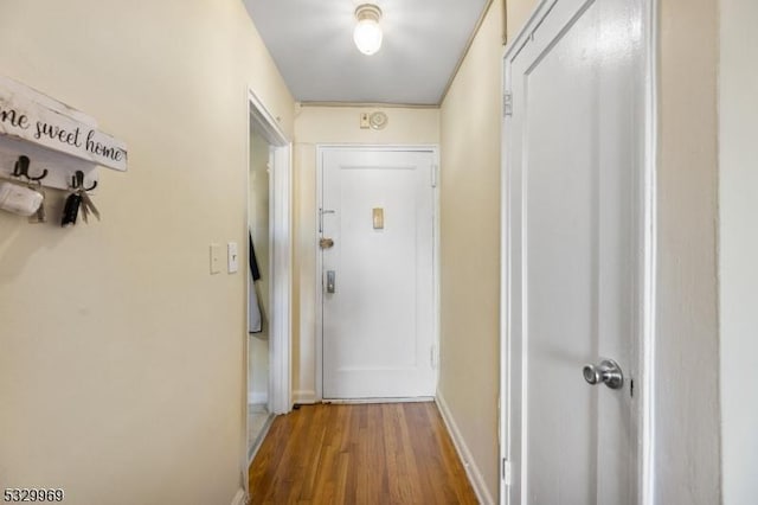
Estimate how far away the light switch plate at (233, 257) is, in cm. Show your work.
Opposite edges: (232, 242), (232, 273)
Physical size ≈ 13.5 cm
Size in the image = 273 - 242 = 31 px
Focal length ≈ 340 px
Depth = focal length · physical size / size in the image = 340 · 13.5 / 31 = 148.1 cm
